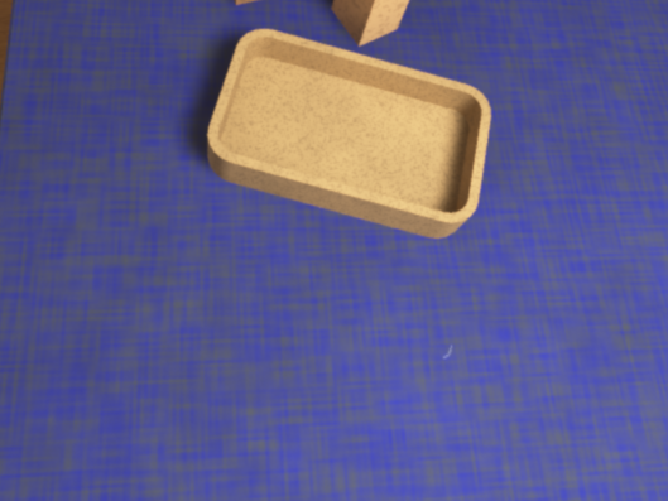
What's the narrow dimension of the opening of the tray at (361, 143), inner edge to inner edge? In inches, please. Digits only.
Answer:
3
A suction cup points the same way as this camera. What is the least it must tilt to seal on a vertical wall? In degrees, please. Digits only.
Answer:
69
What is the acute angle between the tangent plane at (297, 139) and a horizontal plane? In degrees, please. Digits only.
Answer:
0
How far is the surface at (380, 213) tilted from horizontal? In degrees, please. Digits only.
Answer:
90
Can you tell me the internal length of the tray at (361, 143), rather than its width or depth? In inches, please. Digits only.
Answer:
5
